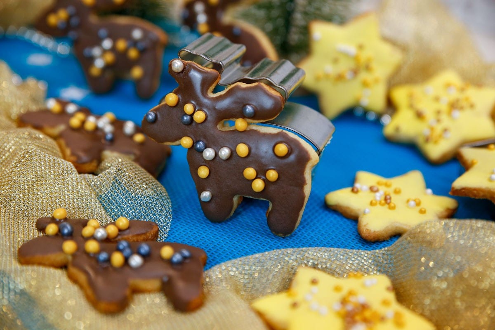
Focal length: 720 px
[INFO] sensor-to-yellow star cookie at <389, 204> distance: 288mm.
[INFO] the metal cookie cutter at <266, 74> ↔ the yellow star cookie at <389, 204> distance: 73mm.
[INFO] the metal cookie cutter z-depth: 265mm.
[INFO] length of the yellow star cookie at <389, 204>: 52mm.
